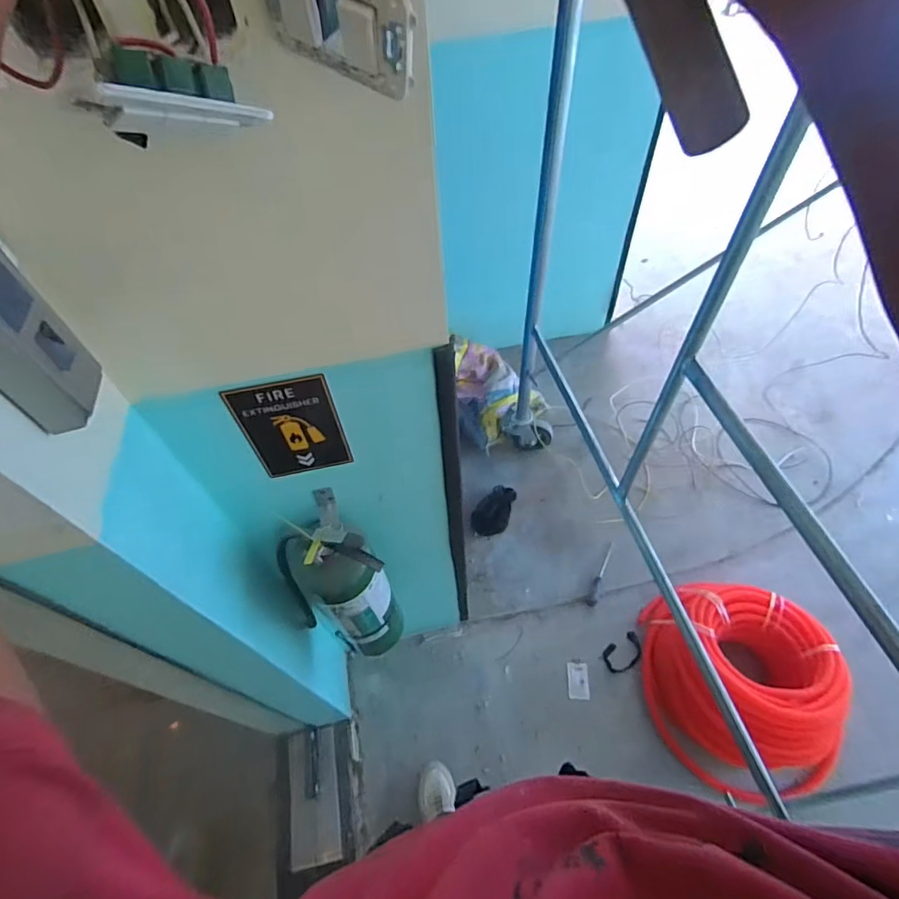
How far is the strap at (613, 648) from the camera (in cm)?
143.7
